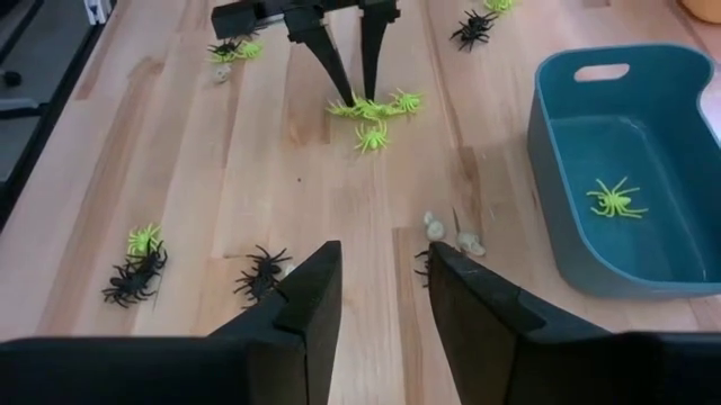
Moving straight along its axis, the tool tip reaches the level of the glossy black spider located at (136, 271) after 0.128 meters.
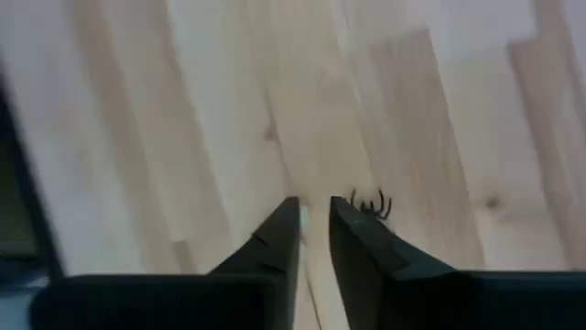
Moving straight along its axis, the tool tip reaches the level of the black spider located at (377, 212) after 0.043 meters.
